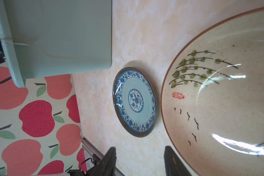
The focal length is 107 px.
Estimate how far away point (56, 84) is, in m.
0.64
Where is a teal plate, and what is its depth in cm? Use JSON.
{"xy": [134, 102], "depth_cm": 25.8}
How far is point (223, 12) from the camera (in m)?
0.12
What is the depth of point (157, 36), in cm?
19.0
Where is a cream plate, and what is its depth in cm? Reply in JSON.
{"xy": [233, 102], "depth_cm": 12.9}
